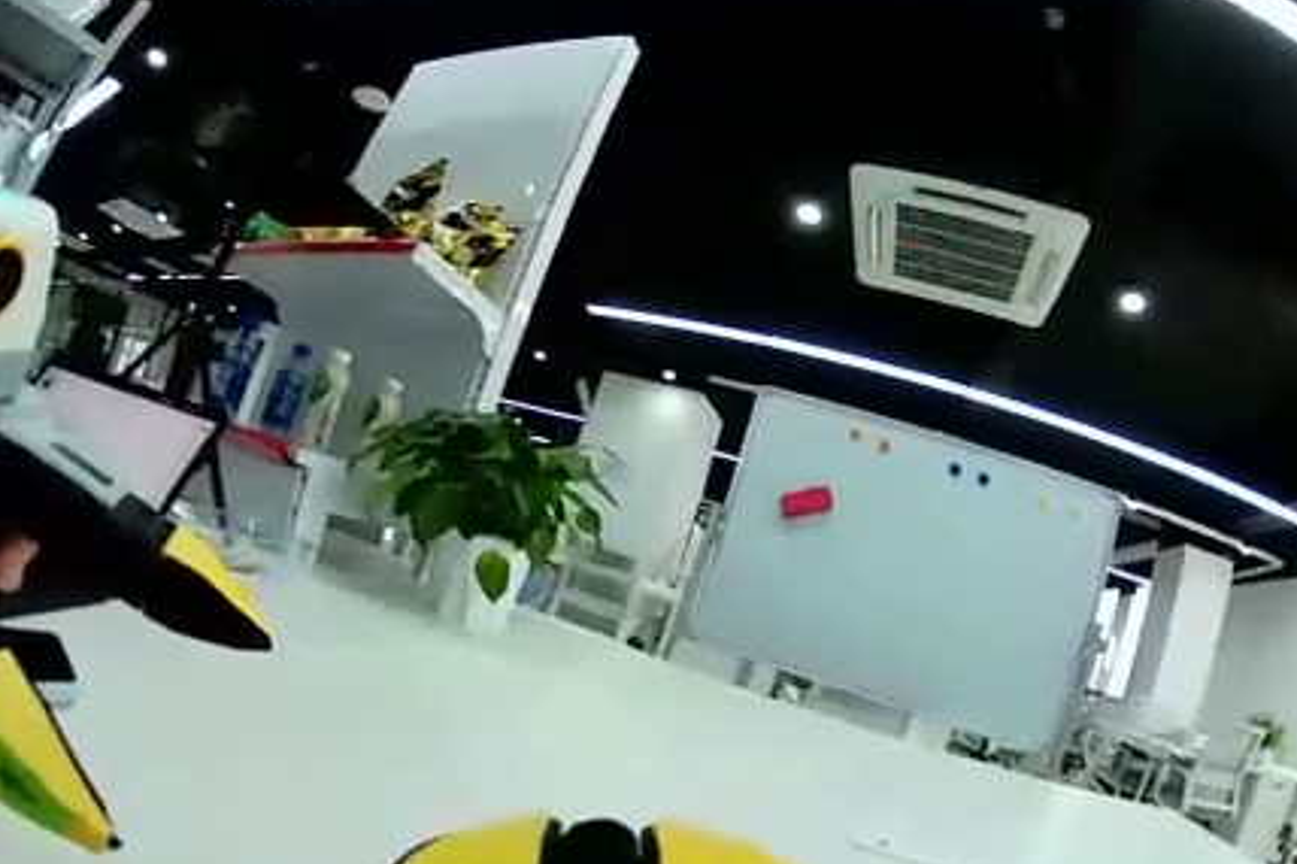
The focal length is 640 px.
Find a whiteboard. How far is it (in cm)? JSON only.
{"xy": [937, 598], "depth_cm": 120.7}
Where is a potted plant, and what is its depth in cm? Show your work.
Position in the image: (489, 498)
Endpoints: (416, 540), (583, 448)
Size in the image = √((583 − 416)² + (540 − 448)²) = 191 px
True size ≈ 26.8 cm
Distance from the camera = focal length × true size ÷ size in the image = 640 × 26.8 ÷ 191 = 89.8 cm
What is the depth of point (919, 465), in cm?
125.4
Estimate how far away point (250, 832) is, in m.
0.23
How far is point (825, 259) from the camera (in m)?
3.49
